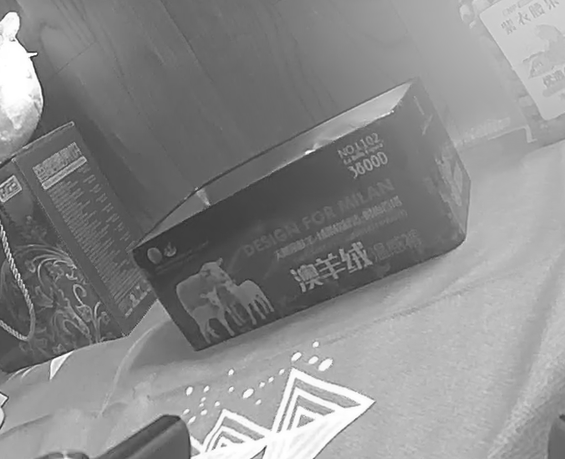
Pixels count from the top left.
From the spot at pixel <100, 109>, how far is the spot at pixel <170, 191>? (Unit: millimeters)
110
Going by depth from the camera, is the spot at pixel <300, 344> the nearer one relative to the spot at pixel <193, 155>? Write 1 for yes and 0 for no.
1
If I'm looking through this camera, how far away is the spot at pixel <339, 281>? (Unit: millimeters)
359
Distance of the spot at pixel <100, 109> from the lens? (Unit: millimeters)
603
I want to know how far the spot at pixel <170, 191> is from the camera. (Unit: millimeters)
625
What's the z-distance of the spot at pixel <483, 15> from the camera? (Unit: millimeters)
377
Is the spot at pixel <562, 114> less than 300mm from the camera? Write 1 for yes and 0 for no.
0
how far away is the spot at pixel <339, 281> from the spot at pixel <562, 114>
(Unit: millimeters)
187
